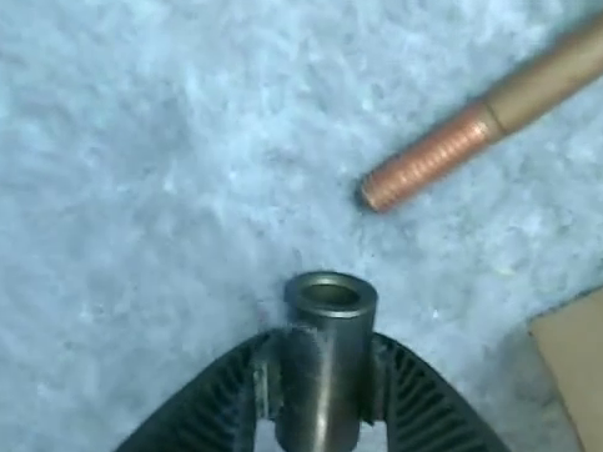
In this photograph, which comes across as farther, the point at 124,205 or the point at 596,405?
the point at 124,205

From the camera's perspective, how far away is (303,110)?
0.112m

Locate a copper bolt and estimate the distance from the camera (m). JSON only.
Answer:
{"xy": [537, 85], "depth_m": 0.098}

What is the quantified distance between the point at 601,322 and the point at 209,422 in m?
0.079

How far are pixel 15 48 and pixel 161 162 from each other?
0.033 metres

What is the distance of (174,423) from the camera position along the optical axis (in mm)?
93

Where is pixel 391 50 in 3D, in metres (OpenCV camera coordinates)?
(0.017, -0.033, 0.106)

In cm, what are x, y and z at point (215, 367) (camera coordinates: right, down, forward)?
(-1.6, 2.7, 10.7)

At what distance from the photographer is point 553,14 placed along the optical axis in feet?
0.329

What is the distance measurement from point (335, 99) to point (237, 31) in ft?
0.071

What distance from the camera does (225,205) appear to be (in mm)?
121

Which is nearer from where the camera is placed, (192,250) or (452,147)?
(452,147)

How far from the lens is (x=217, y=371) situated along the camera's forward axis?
106 mm

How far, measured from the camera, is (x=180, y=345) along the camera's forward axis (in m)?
0.136

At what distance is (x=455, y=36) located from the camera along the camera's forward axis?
0.340ft

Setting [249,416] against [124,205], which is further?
[124,205]

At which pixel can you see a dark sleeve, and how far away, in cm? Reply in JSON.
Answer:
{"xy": [327, 319], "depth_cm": 10.4}

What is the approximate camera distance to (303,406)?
11.1 cm
